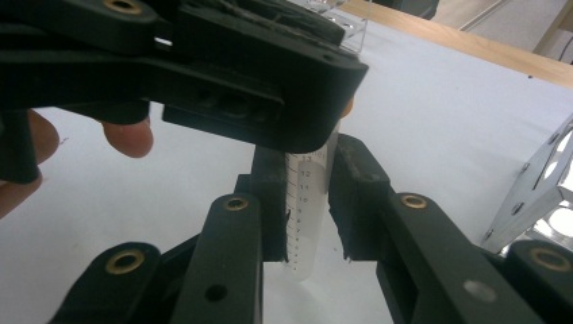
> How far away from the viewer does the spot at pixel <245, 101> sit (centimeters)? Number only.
6.1
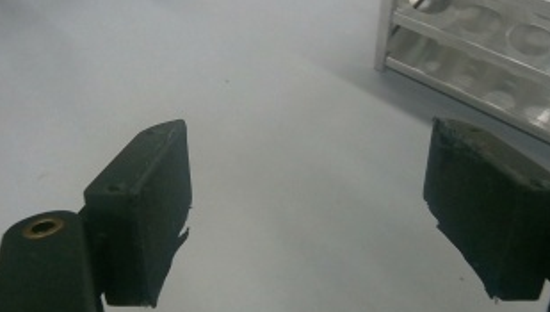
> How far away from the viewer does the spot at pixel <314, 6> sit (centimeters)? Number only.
24.9
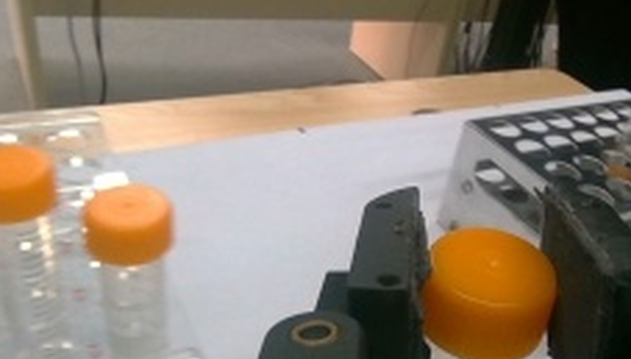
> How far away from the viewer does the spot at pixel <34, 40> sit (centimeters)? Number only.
152.4
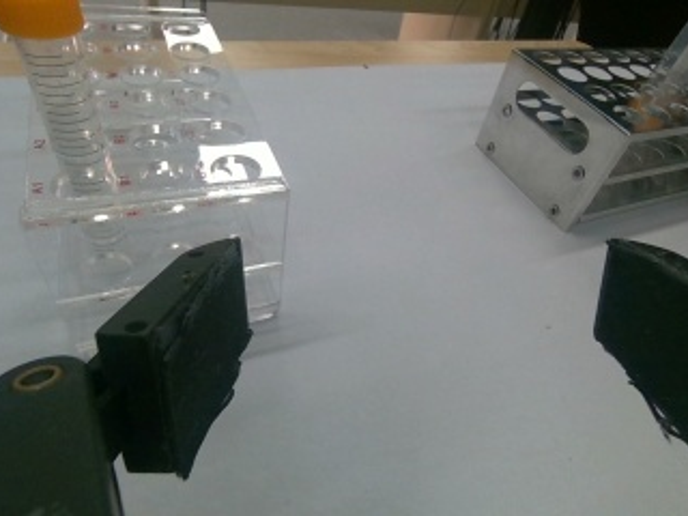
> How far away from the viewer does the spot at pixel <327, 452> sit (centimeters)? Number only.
17.4
